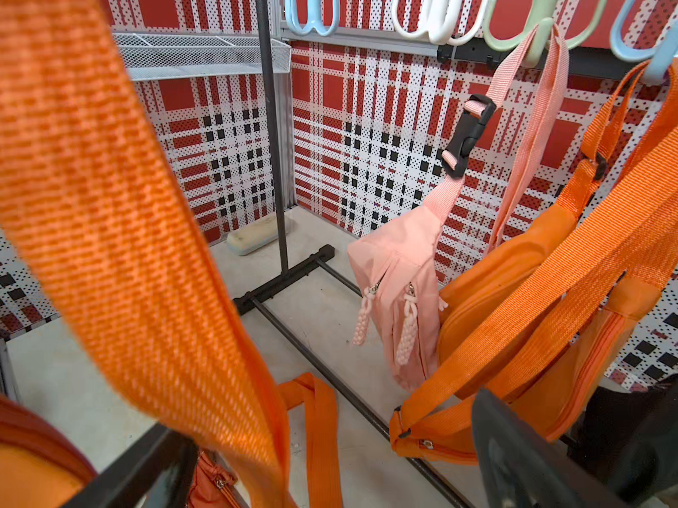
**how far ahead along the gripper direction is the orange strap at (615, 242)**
11.8 centimeters

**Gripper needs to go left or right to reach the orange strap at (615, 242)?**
right

